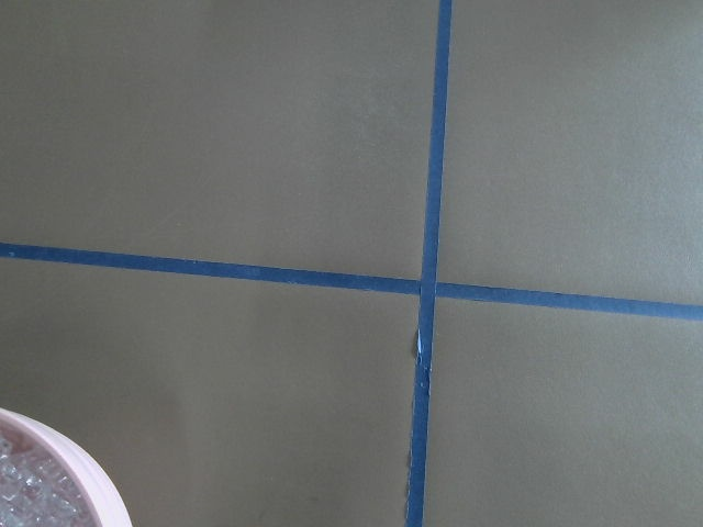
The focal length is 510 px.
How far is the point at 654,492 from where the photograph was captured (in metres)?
0.316

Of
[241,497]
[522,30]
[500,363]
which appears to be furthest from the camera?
[522,30]

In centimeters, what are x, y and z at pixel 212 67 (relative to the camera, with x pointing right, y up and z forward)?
(-10.7, 14.9, 38.8)

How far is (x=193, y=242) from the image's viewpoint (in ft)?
1.161

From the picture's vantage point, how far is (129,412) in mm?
326

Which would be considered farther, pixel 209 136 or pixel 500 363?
pixel 209 136

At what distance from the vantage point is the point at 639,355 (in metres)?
0.336

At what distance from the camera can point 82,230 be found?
0.356 metres

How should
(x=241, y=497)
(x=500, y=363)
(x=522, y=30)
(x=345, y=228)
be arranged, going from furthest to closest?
(x=522, y=30) > (x=345, y=228) > (x=500, y=363) > (x=241, y=497)

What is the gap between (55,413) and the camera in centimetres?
32.5

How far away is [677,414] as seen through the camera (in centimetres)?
32.7

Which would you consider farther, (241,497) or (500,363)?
(500,363)

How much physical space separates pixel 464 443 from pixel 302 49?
0.307 meters

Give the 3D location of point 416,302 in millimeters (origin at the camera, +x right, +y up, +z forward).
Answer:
(43, -28, 344)

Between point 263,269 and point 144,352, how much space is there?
0.095 meters

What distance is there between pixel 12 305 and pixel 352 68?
0.964 feet

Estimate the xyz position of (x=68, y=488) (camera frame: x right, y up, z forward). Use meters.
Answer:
(-0.153, -0.122, 0.272)

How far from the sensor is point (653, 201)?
362mm

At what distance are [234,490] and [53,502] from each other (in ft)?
0.323

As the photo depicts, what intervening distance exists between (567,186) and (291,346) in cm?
22.6

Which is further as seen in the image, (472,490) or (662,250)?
(662,250)

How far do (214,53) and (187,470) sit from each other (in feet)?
0.987

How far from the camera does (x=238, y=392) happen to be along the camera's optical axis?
32.9cm
